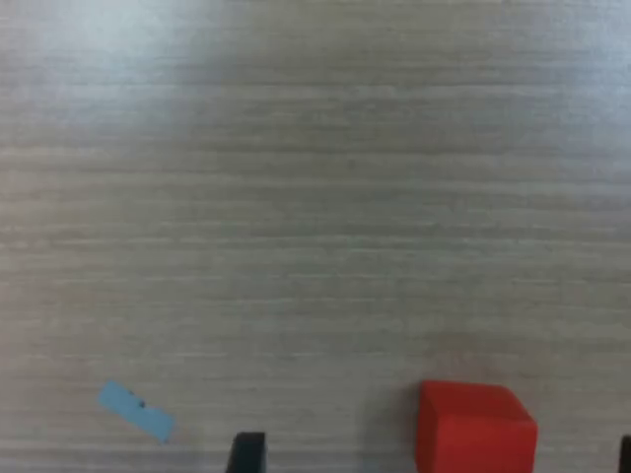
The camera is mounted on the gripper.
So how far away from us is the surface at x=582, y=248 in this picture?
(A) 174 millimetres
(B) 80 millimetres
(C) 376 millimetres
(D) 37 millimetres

(A) 174 millimetres

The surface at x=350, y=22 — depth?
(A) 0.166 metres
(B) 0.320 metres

(A) 0.166 metres

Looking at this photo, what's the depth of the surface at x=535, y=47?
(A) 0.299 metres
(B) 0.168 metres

(B) 0.168 metres

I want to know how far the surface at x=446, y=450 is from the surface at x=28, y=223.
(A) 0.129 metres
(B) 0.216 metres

(A) 0.129 metres

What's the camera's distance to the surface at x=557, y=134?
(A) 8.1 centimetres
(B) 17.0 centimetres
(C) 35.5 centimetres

(B) 17.0 centimetres

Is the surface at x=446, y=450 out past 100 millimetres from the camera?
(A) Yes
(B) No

(A) Yes

